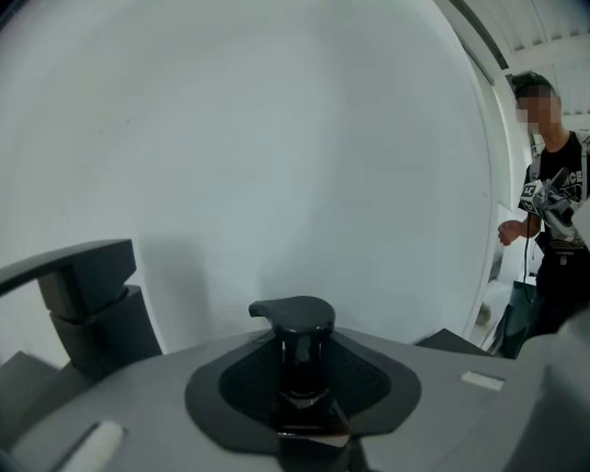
[request] Depth reading at pixel 304,269? Use a full sentence.
[reply] Relative to the camera, pixel 304,269 sits at a depth of 134 mm.
[request] Determine whether pixel 335,118 or the black pump bottle at 293,345 is closer to the camera. Use a full sentence.
[reply] Looking at pixel 335,118 and the black pump bottle at 293,345, what sits nearer the lens is the black pump bottle at 293,345.
[request] Give me the range from the camera to pixel 328,126. Use a full sentence.
[reply] From the look of it, pixel 328,126 is 128 mm from the camera.
[request] How much further from the lens than pixel 219,348 is pixel 175,342? Use a full sentence.
[reply] Relative to the camera, pixel 175,342 is deeper than pixel 219,348 by 46 mm.
[request] How far into the scene is pixel 354,114, counting from the camera? Use a full sentence.
[reply] Seen from the camera, pixel 354,114 lies at a depth of 133 mm.
[request] Find the depth of pixel 158,233. Use a full sentence.
[reply] The estimated depth of pixel 158,233 from the camera is 101 mm.
